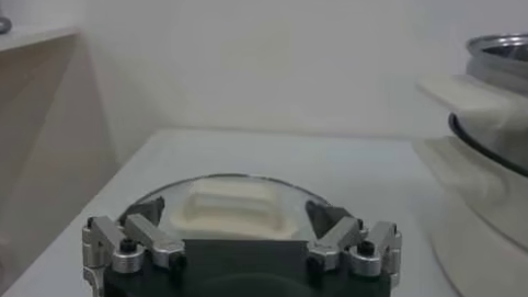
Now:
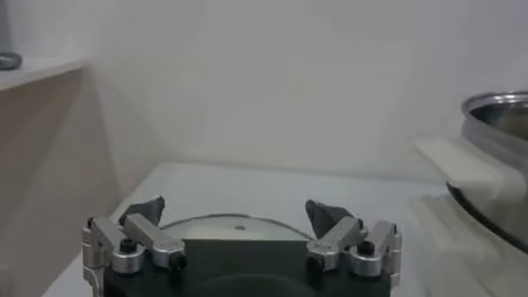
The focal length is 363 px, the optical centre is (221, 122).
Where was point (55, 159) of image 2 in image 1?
[50, 130]
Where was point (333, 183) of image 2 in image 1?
[332, 145]
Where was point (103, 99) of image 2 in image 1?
[97, 67]
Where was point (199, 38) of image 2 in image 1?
[194, 0]
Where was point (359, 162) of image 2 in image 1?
[358, 124]
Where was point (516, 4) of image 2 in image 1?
out of view
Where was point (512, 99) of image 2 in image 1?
[517, 41]
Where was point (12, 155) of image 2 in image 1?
[7, 127]
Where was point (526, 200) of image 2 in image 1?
out of view
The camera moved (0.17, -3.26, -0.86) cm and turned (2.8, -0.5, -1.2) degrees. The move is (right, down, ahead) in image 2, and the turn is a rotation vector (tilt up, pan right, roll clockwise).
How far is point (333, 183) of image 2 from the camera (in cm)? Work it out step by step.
Match in image 1: (332, 145)
Lens distortion: small
Corrected for the turn = (332, 145) rotated by (-2.8, 0.5, 1.2) degrees = (335, 165)
Disparity in y = 165 − 183 = -18 px
Pixels from centre = 165 − 122 = 43 px
Depth = (focal length × move down − pixels from centre × move ahead) / disparity = (363 × (-3.26) − 43 × (-0.86)) / (-18) = (-1183.38 − (-36.98)) / (-18) = -1146.4 / (-18) = 63.7 cm
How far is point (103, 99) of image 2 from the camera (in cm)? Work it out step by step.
Match in image 1: (97, 67)
Lens distortion: small
Corrected for the turn = (97, 67) rotated by (-2.8, 0.5, 1.2) degrees = (102, 83)
Disparity in y = 83 − 99 = -16 px
Pixels from centre = 83 − 122 = -39 px
Depth = (focal length × move down − pixels from centre × move ahead) / disparity = (363 × (-3.26) − (-39) × (-0.86)) / (-16) = (-1183.38 − 33.54) / (-16) = -1216.92 / (-16) = 76.1 cm
